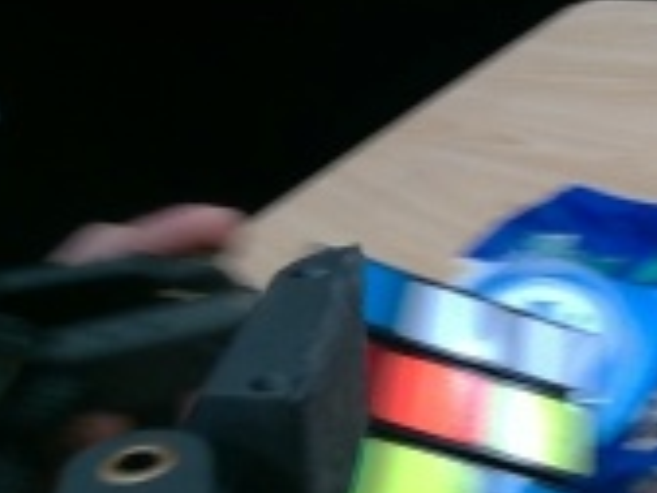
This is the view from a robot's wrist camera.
nearer the camera? the spot at <84, 338> or the spot at <377, 393>
A: the spot at <377, 393> B: the spot at <84, 338>
A
Are the camera and the spot at <619, 209> separated by more than 0.8 m?
A: Yes B: No
B
how much behind the spot at <635, 307> is the spot at <588, 232>
A: 0.13 m B: 0.06 m
B
Measure how far the spot at <377, 393> and the spot at <635, 307> are from each other.
A: 0.41 m B: 0.10 m C: 0.85 m D: 0.20 m
D
